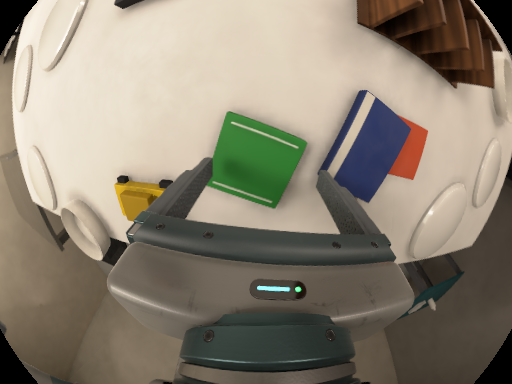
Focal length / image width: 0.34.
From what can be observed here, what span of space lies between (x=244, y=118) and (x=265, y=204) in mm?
126

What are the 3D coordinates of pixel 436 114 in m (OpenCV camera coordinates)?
(0.331, -0.142, 0.173)

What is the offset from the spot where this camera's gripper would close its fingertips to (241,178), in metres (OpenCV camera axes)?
(-0.032, 0.005, 0.033)

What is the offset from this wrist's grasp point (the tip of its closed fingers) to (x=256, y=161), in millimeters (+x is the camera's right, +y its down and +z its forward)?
(-11, -16, 20)

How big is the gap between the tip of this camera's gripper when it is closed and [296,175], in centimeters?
6.4

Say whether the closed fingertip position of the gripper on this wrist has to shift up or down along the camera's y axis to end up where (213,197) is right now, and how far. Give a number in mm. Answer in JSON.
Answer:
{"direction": "down", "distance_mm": 32}

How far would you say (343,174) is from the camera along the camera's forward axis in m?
0.220

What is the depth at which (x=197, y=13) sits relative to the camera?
0.138 meters

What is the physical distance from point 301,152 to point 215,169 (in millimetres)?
118

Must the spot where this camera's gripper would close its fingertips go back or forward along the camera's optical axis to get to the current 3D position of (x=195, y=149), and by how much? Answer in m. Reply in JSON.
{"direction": "forward", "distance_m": 0.030}

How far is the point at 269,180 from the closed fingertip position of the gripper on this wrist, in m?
0.034

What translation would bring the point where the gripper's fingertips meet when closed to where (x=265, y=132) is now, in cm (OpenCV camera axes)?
(0.0, -5.0, 0.1)

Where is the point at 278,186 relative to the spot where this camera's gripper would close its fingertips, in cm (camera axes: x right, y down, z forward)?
(1.9, 1.6, 3.6)

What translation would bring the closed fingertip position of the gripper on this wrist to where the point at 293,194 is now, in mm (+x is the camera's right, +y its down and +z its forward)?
(46, 27, 58)

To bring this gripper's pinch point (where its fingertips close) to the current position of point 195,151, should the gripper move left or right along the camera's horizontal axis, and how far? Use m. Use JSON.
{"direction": "left", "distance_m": 0.099}

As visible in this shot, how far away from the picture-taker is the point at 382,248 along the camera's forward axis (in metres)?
0.071

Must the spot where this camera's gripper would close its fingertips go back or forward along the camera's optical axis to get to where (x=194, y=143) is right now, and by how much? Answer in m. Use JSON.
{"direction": "forward", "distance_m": 0.026}

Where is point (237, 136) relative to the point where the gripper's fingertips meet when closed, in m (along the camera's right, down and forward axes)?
(-0.035, -0.046, 0.005)

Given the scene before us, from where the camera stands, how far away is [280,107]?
0.673 feet

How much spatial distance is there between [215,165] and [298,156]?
11.2 cm
